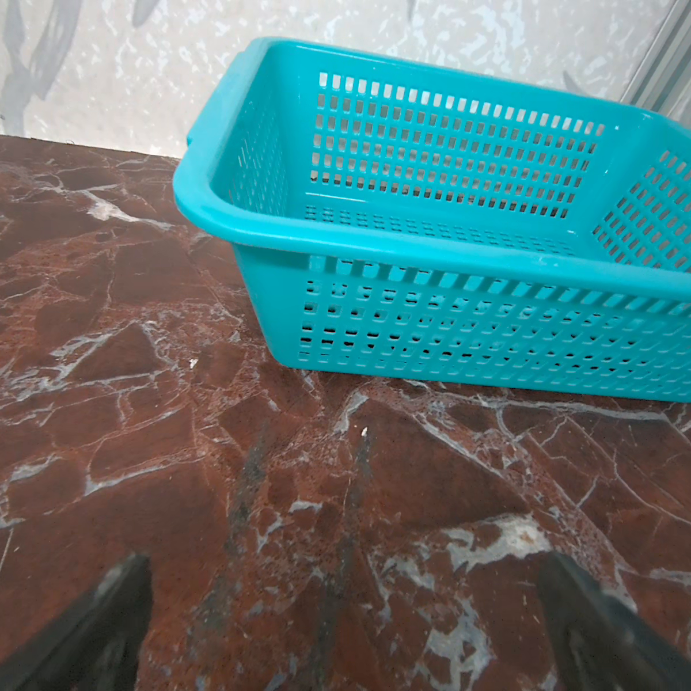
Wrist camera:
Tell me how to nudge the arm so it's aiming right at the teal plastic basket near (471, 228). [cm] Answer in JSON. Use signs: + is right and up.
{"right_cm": 12.7, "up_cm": 1.6}
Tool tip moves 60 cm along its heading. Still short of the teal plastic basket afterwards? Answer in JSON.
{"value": false}
